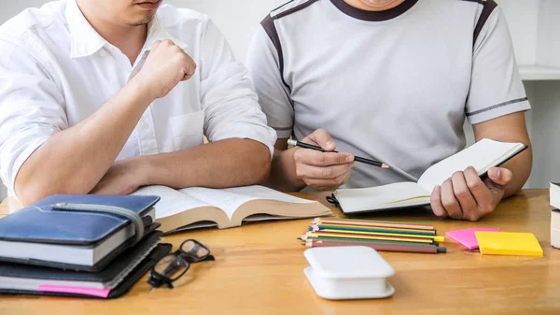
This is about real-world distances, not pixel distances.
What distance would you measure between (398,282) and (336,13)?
3.32 feet

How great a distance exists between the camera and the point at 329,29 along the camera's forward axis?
5.61ft

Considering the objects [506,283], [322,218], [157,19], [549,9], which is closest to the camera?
[506,283]

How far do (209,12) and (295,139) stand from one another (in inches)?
48.5

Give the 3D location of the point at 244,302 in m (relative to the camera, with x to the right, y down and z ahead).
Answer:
(-0.05, 0.19, 0.81)

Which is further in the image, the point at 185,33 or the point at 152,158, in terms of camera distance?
the point at 185,33

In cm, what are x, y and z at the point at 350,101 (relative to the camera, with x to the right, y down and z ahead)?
(19, -15, 168)

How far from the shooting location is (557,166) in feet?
9.49

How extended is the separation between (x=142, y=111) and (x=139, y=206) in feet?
1.34

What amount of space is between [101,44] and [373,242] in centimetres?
81

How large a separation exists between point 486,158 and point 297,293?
644 millimetres

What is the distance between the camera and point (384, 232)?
1.04 metres

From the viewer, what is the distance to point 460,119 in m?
1.71

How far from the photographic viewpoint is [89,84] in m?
1.44

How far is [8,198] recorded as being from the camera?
146 cm

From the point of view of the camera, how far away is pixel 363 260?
836mm

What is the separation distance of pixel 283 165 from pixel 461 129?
0.55m

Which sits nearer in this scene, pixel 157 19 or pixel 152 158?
pixel 152 158

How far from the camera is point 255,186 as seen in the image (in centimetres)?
138

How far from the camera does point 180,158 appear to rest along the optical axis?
52.8 inches

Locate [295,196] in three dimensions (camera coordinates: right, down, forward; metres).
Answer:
(0.03, 0.09, 1.37)

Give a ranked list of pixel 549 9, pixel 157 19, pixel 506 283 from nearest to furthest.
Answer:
pixel 506 283, pixel 157 19, pixel 549 9

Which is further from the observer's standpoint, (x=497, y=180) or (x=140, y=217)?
(x=497, y=180)
